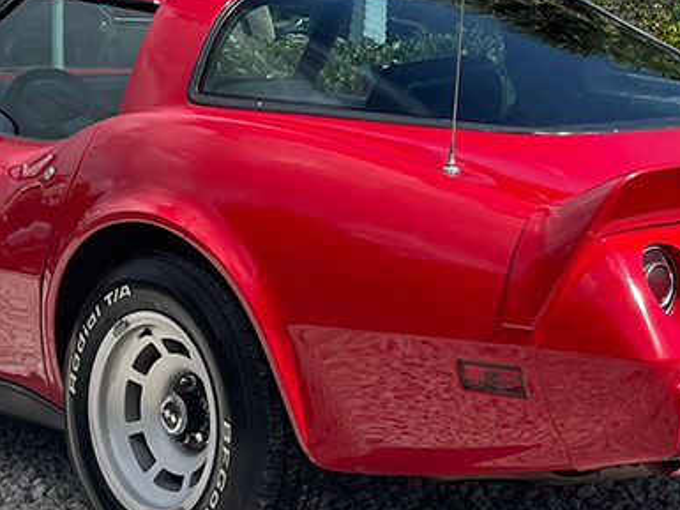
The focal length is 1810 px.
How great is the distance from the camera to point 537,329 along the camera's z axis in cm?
351

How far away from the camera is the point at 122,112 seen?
449 cm

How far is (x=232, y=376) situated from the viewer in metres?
3.99

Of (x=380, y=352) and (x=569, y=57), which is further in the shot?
(x=569, y=57)

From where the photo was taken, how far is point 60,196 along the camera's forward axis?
175 inches

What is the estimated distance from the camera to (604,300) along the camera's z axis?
3449mm

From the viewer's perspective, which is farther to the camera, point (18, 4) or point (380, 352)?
point (18, 4)

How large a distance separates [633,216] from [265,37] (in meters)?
1.31

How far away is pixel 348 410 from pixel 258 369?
245mm

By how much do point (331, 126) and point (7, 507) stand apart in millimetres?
1528

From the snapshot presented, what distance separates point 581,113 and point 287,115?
0.68 metres

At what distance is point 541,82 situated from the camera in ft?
14.1

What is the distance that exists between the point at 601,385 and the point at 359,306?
0.56 meters

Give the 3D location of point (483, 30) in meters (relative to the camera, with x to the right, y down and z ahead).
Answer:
(0.36, -0.56, 4.53)

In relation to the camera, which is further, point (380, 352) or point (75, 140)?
point (75, 140)

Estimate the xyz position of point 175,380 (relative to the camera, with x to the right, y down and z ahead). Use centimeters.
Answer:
(-39, 30, 427)

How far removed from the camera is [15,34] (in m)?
5.04

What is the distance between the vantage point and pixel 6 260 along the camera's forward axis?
457cm

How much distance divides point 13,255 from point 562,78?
4.70 feet

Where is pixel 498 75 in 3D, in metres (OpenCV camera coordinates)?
(0.37, -0.42, 4.27)

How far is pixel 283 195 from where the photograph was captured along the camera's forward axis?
3.92m
